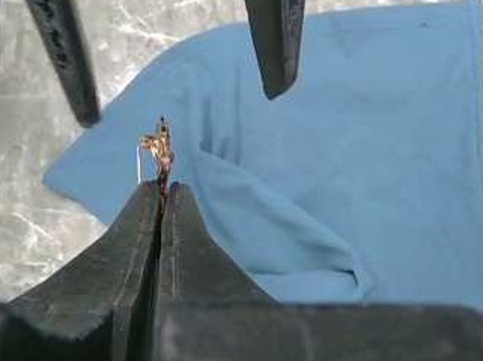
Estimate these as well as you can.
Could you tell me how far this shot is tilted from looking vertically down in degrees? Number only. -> 16
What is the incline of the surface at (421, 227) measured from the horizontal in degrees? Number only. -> 1
